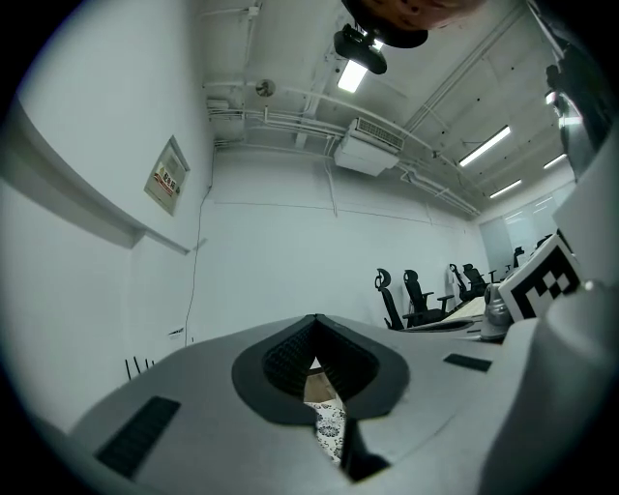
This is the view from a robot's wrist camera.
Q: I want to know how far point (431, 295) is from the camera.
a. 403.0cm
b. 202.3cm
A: b
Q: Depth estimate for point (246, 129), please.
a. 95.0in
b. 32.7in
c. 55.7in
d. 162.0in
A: c
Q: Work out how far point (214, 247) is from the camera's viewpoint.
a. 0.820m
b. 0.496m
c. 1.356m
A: c
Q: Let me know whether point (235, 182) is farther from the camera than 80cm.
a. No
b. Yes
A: b
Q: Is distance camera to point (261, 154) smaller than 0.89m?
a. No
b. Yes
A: a
